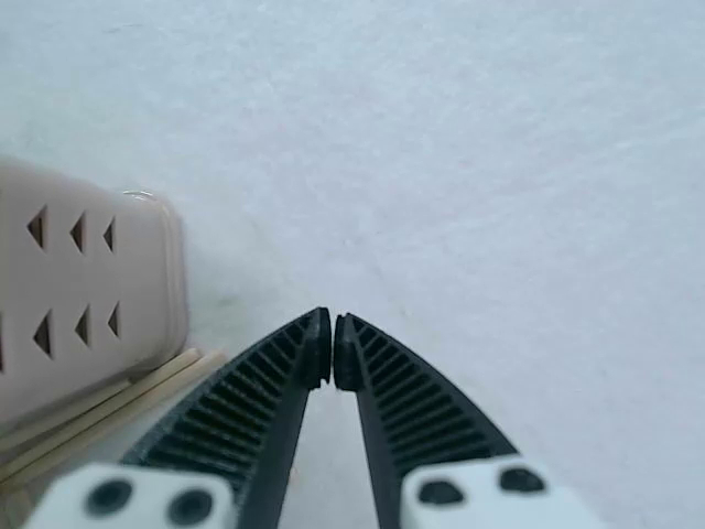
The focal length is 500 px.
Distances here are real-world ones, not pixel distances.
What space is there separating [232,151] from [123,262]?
0.216 feet

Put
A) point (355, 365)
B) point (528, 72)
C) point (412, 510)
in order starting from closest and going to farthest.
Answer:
1. point (412, 510)
2. point (355, 365)
3. point (528, 72)

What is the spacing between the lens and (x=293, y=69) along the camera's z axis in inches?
8.07

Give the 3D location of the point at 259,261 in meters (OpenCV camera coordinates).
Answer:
(-0.036, 0.002, 0.205)

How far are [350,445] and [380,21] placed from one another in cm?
17.0

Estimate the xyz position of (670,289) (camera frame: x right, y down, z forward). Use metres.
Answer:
(0.122, 0.012, 0.190)

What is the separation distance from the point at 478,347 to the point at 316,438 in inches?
2.91

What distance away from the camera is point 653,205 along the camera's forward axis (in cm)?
19.1

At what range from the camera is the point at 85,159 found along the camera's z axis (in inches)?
8.42

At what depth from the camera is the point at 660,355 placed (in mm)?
190

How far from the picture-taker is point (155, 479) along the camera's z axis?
78 millimetres

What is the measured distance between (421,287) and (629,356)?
0.082 metres

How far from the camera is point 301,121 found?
0.204m

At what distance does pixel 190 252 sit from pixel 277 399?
0.399ft

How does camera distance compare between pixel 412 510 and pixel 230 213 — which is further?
pixel 230 213

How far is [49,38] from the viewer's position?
216mm

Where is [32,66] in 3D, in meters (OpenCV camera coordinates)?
(-0.136, -0.083, 0.217)

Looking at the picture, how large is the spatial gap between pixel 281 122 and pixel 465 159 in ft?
0.249

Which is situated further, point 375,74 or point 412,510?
point 375,74

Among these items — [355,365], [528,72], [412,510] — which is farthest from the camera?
[528,72]

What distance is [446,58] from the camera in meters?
0.199

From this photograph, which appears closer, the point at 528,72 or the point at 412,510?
the point at 412,510

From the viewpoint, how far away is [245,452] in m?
0.089
